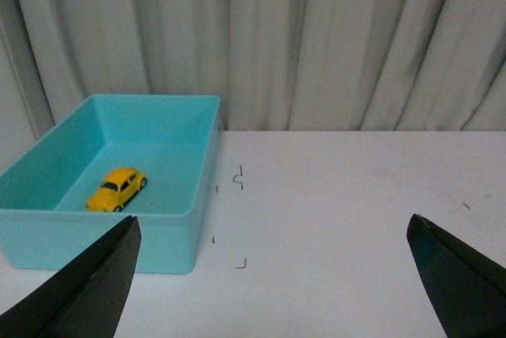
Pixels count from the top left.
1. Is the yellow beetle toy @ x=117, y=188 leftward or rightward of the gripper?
Left, that's it.
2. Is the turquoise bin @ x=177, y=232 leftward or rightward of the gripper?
Left, that's it.
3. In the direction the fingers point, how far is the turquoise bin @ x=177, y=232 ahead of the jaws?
About 171 millimeters along the axis.
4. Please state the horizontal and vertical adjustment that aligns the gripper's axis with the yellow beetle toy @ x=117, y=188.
Go 173 millimeters to the left and 201 millimeters down.
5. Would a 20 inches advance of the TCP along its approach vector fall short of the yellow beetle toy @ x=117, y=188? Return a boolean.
False
